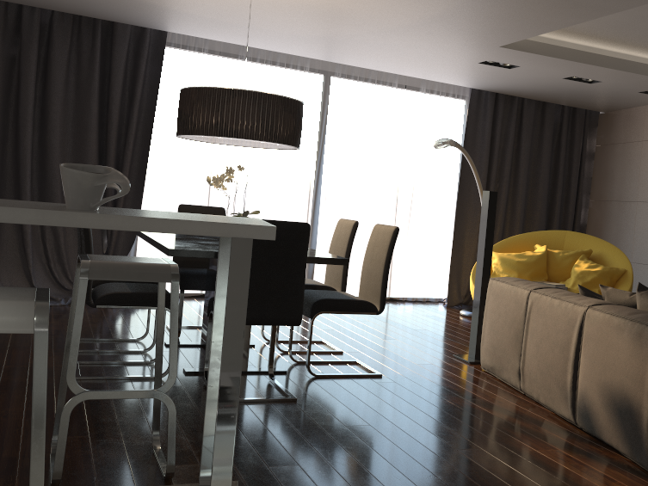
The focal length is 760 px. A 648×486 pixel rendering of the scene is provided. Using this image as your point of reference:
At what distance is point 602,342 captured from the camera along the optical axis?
3.69 m

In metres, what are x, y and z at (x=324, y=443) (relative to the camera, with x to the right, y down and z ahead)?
(0.00, 0.90, 3.45)

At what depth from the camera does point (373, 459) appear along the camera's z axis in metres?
3.28

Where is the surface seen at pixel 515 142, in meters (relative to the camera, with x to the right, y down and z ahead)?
(2.30, -1.21, 8.95)

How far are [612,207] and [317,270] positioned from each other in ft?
12.0

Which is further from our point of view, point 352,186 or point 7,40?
point 352,186

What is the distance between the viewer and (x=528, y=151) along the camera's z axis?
8.88 metres

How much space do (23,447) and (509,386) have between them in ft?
9.59

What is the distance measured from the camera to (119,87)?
705cm

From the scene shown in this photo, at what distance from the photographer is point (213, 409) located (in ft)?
9.36

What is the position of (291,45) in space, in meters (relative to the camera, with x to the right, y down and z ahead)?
(-0.30, -1.84, 6.99)

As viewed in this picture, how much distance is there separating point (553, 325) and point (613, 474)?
1064 mm

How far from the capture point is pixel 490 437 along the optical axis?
3.71m

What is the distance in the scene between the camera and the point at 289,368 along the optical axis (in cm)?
491

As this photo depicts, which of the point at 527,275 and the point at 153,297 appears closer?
the point at 153,297

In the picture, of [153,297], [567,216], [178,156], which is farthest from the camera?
[567,216]

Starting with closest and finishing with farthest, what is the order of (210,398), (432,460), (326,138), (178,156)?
(210,398)
(432,460)
(178,156)
(326,138)

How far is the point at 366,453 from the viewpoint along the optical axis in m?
3.35

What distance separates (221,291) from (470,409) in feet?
6.51

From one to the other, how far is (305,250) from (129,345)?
182cm

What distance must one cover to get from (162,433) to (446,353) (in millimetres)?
2864

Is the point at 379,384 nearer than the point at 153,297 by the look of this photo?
No

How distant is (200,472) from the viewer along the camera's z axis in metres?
2.86
